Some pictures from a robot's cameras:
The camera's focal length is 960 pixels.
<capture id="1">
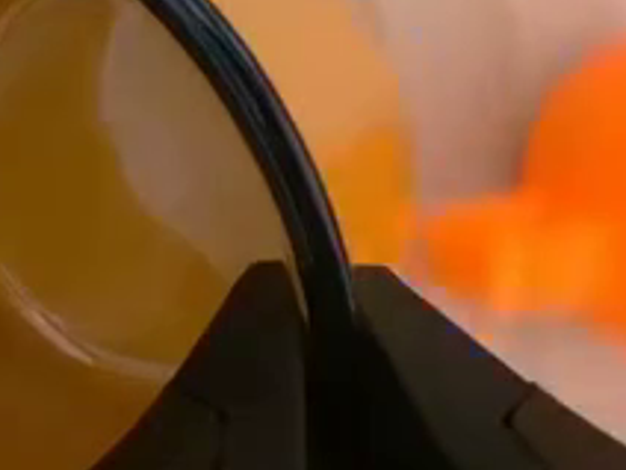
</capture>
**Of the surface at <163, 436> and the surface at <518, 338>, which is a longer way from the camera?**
The surface at <518, 338>

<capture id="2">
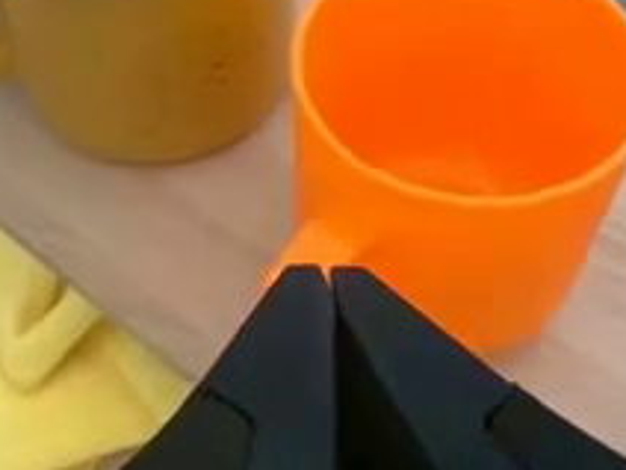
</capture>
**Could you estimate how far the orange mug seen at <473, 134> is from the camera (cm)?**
29.9 centimetres

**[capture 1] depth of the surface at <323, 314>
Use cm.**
9.8 centimetres

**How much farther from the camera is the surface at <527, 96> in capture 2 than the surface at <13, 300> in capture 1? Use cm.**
11.2 centimetres

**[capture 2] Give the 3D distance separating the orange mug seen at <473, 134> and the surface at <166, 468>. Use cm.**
24.6 centimetres

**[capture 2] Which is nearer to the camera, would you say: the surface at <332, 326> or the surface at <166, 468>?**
The surface at <166, 468>

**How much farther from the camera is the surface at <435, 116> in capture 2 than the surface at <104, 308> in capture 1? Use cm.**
12.9 centimetres

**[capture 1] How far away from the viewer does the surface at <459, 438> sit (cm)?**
7.2 centimetres

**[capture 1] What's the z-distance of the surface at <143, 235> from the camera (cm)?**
16.7 centimetres

